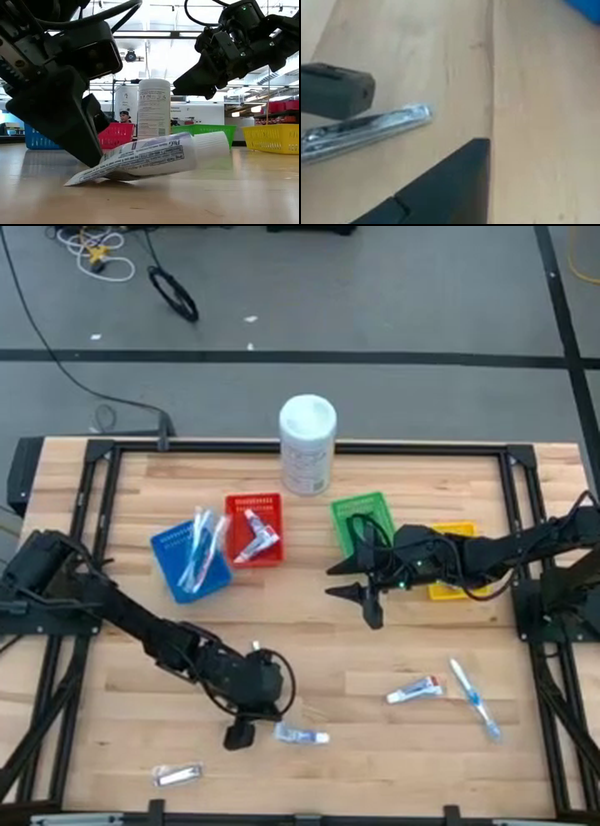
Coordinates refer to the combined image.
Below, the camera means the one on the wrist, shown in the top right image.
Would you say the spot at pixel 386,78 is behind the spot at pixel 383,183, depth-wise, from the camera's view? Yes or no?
yes

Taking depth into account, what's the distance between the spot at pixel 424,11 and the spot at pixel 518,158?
16.8 cm

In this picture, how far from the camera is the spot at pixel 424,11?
38.2 cm

